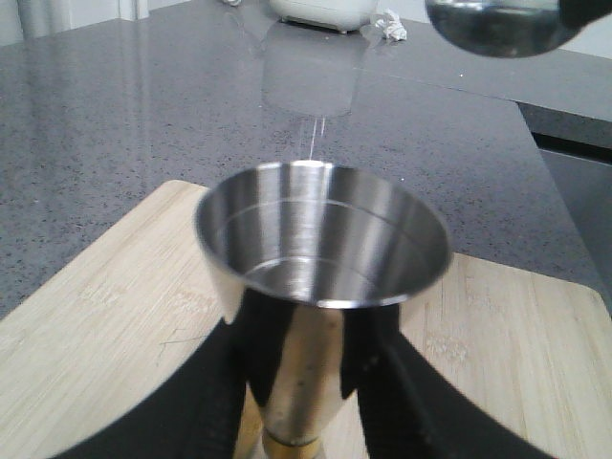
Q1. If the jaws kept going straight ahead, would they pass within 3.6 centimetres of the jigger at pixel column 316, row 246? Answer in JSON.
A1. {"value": true}

